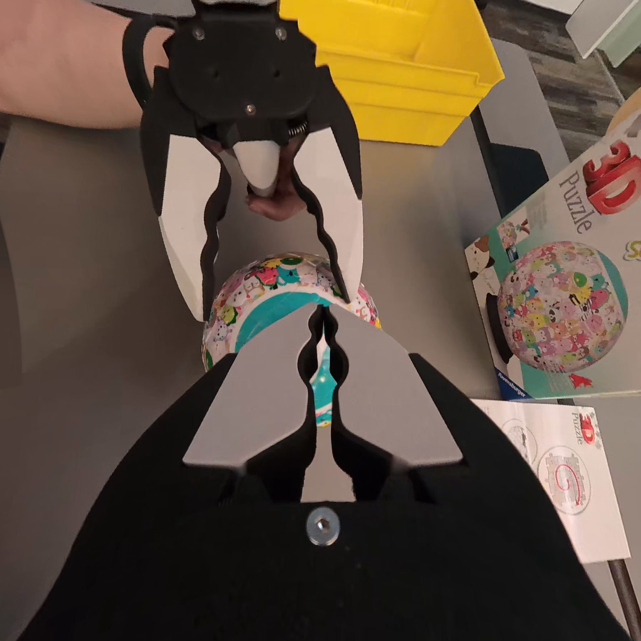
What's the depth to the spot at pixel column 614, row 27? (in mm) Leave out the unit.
2198
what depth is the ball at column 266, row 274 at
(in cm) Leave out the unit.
17.3
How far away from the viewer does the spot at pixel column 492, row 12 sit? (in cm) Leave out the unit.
215.0
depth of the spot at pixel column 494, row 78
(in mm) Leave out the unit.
335
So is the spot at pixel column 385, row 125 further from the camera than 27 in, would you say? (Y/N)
N
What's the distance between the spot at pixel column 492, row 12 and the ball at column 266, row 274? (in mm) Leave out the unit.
3266
